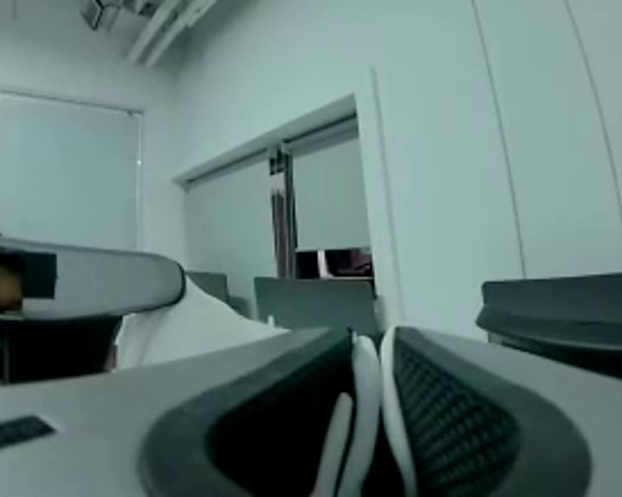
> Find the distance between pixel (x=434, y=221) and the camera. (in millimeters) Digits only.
1119
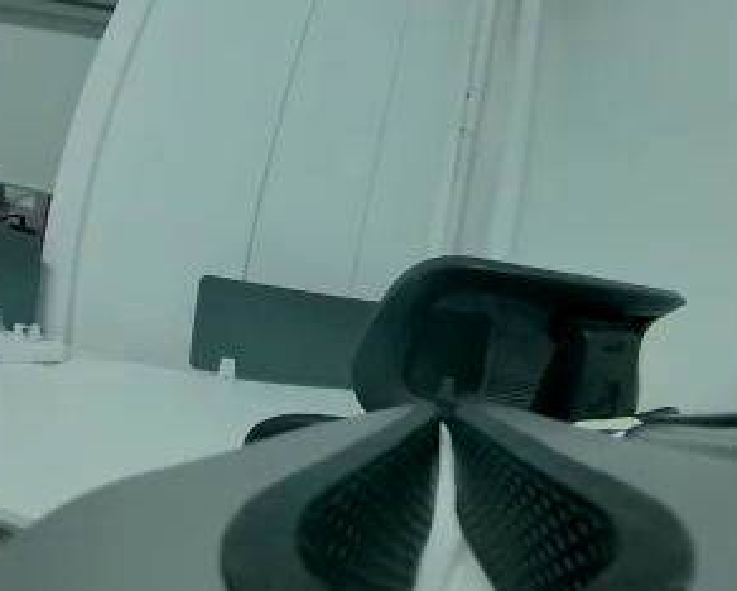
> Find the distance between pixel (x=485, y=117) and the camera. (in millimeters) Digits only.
1118
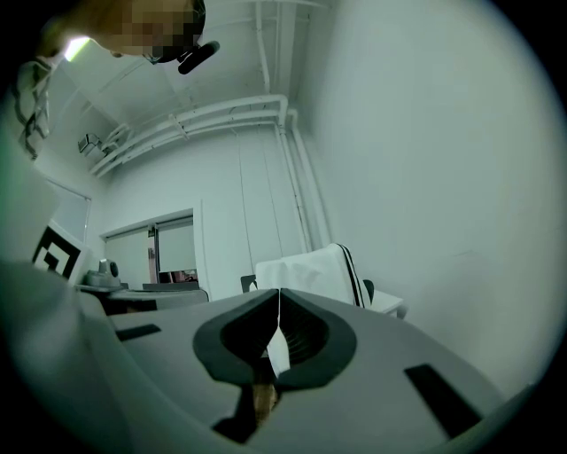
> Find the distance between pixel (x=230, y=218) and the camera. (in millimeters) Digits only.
1295
